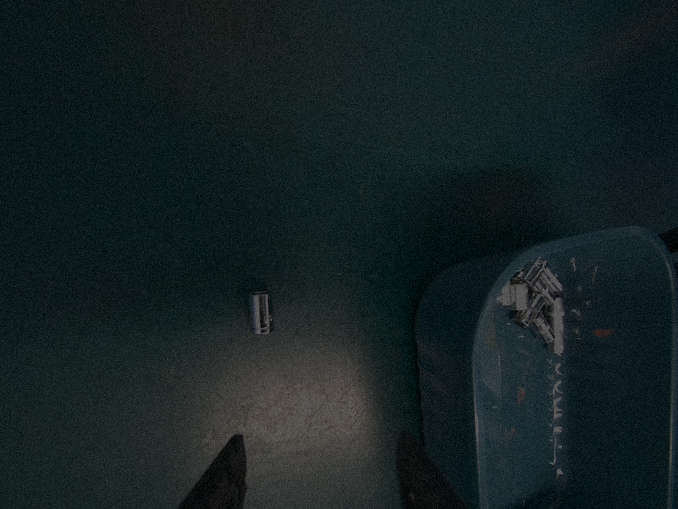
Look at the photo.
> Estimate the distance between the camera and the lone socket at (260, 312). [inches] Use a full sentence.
The camera is separated from the lone socket at (260, 312) by 6.0 in.
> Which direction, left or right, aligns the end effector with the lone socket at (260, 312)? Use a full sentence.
For alignment with the lone socket at (260, 312), the direction of travel is left.
